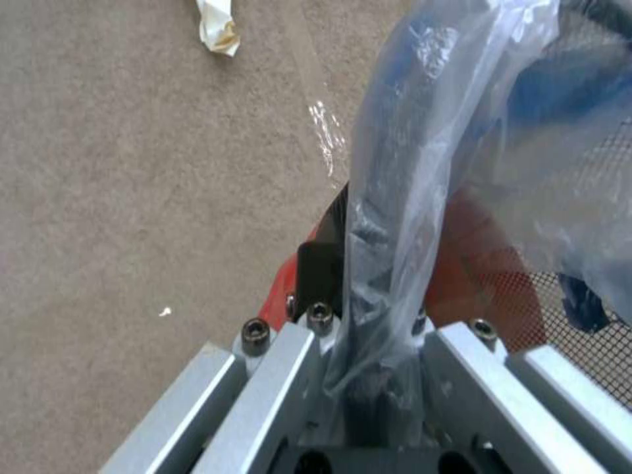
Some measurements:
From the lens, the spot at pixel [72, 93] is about 48 cm away.
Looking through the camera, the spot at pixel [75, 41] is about 51 cm away.
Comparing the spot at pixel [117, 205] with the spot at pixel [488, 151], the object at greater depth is the spot at pixel [117, 205].
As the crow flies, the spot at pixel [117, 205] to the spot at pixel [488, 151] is 45 cm.
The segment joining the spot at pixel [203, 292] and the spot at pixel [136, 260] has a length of 9 cm.
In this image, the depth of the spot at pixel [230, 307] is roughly 40 cm.
